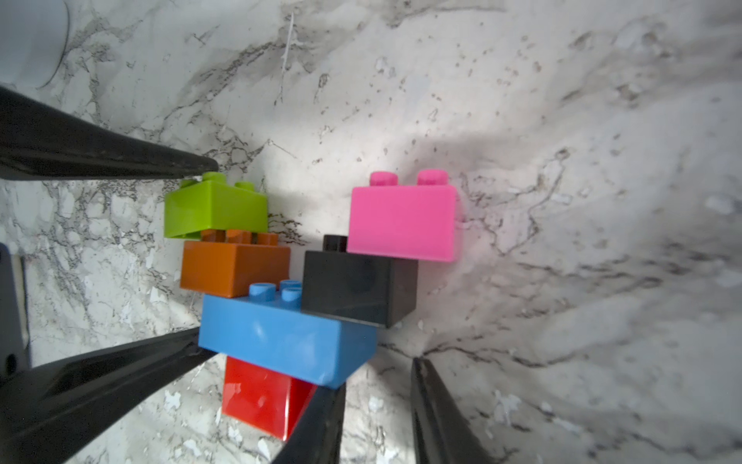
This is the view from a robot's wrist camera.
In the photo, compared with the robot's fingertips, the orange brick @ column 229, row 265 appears higher.
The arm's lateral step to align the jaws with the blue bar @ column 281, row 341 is 3.1 cm left.
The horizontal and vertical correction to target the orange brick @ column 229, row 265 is 5.6 cm left and 3.2 cm up.
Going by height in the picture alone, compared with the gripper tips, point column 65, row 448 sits lower.
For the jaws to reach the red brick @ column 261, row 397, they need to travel 4.1 cm left, 0.5 cm down and 0.4 cm back.
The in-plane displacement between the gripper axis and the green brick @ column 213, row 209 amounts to 6.7 cm left and 4.7 cm up.
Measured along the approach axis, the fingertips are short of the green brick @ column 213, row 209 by 3.6 cm.
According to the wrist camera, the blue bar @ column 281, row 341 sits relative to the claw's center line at 1.9 cm up.
